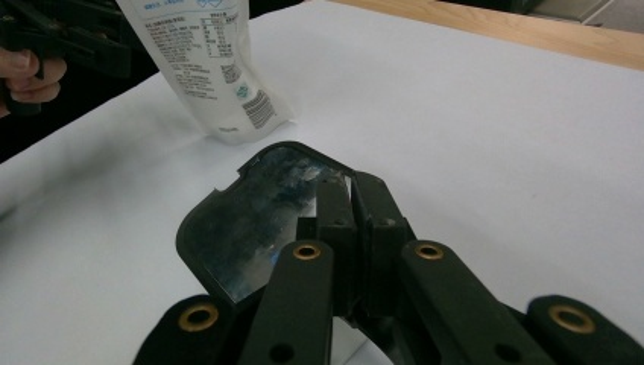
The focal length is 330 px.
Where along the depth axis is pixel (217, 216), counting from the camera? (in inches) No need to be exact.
6 in
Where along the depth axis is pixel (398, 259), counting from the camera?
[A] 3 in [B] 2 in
A
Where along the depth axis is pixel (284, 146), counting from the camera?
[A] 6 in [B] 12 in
A
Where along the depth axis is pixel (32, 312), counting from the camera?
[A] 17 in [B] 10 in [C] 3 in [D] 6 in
B
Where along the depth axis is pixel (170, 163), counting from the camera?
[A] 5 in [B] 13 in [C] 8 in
B
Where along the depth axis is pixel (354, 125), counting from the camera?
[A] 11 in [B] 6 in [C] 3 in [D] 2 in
A
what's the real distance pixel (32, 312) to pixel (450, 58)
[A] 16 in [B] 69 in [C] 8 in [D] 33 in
A
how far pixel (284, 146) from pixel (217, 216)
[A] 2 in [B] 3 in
A
